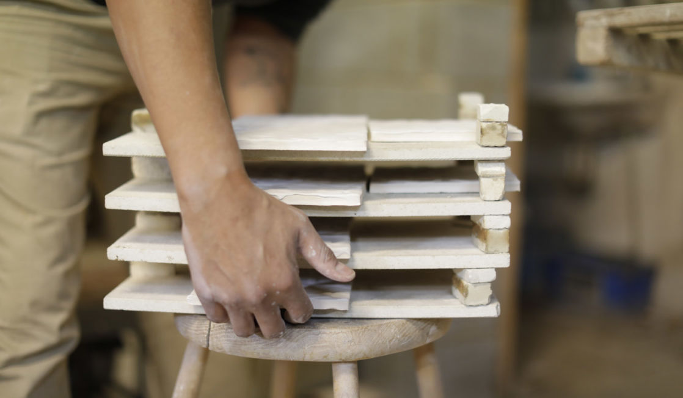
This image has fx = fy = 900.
the stack of ceramic tile near [353, 209] longest visible dimension - 15.2 inches.
3D distance between the ceramic spacer block near [151, 270] and the stack of ceramic tile near [353, 209] - 9.0 inches.
camera depth of the stack of ceramic tile near [353, 209] - 33.2 inches.
